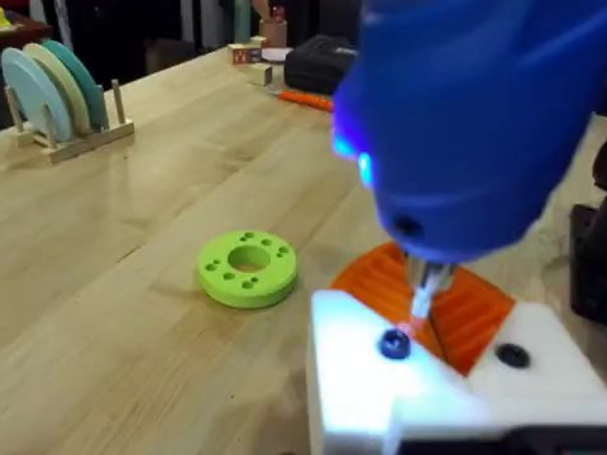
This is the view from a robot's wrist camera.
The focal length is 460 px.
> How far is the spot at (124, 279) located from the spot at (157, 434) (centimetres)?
15.4
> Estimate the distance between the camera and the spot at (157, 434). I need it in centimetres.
29.1
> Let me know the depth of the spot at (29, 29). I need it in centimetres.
140.7
